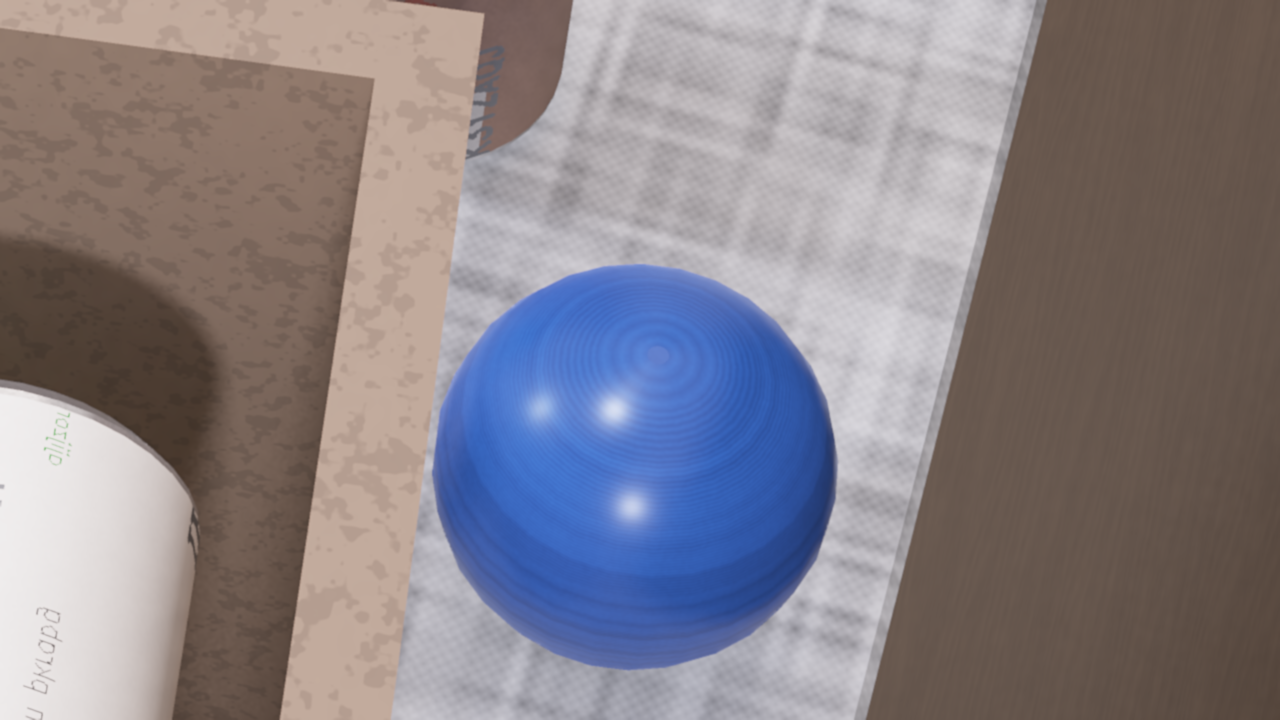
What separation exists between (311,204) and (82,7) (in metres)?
0.04

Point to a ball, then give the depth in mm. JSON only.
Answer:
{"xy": [635, 467], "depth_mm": 727}

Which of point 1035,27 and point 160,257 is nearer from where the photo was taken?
point 160,257

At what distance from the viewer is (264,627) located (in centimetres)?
67.7

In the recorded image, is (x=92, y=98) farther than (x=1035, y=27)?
No

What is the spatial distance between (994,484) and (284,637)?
1.07 m

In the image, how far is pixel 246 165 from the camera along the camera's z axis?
58.2 cm

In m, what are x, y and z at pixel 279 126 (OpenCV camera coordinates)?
(-0.045, -0.029, 0.575)

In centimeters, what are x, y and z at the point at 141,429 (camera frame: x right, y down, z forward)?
(-6.9, 1.0, 63.6)

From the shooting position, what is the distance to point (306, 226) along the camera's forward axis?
0.59 m

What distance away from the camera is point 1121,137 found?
1826 millimetres

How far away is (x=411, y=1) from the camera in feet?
2.58

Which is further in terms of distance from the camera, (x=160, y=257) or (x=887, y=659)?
(x=887, y=659)

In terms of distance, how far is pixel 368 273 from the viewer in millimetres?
549

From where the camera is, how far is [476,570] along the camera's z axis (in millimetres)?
747

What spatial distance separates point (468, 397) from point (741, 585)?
0.05m

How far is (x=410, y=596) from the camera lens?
2.561ft

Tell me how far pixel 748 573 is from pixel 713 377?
1.27 inches
